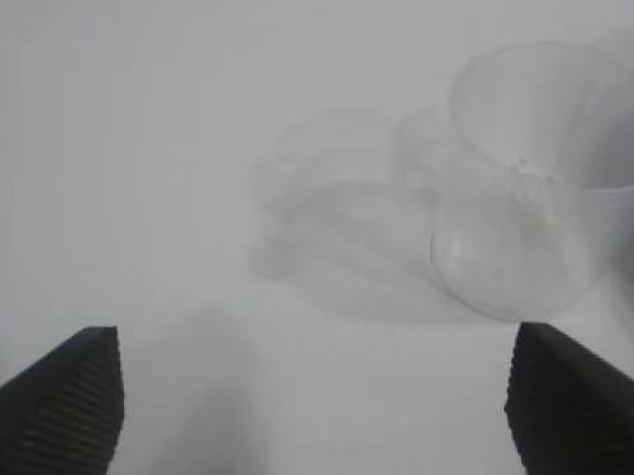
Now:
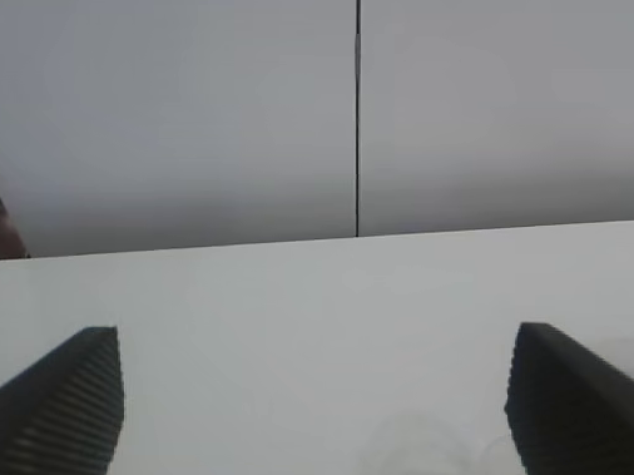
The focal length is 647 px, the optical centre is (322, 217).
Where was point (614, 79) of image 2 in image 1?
out of view
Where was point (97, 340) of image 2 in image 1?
on the gripper
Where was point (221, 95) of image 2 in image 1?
out of view
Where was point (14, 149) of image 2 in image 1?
out of view
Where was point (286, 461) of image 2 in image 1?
[174, 158]
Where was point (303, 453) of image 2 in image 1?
[204, 147]
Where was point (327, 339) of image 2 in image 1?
[256, 19]
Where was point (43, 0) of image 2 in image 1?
out of view
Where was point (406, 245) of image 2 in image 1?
out of view
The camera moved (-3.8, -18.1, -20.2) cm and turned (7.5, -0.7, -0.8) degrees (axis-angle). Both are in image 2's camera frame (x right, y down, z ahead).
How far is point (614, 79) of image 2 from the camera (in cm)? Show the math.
Same point in image 1: out of view, so can't triangulate
Depth ≈ 65.2 cm
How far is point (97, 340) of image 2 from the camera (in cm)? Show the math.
Same point in image 1: it moves with the camera, so can't triangulate
Depth ≈ 11.1 cm
